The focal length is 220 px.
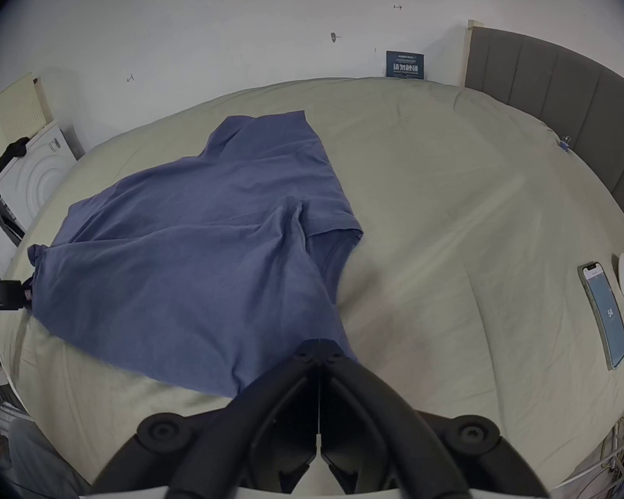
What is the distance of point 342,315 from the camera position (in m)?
0.16

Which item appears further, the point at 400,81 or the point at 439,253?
the point at 400,81

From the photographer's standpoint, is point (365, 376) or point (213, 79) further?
point (213, 79)

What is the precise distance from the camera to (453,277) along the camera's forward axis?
16.5 centimetres

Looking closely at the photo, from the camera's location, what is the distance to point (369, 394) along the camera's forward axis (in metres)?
0.06

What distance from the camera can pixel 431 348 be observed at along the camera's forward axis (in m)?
0.14

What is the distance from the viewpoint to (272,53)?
2.186ft

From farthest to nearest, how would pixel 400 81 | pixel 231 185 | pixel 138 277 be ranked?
pixel 400 81 → pixel 231 185 → pixel 138 277

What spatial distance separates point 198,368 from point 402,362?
14.9cm

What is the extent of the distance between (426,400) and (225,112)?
699mm

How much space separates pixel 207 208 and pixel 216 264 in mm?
82

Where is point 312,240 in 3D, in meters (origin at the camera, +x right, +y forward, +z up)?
(0.001, 0.192, 0.008)

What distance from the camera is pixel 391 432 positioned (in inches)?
1.74

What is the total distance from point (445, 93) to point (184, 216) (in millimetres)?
759

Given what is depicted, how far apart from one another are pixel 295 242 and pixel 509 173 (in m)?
0.33

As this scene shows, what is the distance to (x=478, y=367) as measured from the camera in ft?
0.39

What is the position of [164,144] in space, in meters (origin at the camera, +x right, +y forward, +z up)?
(-0.374, 0.444, 0.260)

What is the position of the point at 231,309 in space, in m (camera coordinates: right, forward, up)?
(-0.062, 0.162, -0.046)

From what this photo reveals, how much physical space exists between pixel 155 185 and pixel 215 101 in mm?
601

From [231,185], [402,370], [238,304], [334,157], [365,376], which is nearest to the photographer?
[365,376]

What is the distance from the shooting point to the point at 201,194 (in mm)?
254

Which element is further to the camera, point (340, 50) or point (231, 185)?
point (340, 50)

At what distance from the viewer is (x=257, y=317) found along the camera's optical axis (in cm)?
15.5
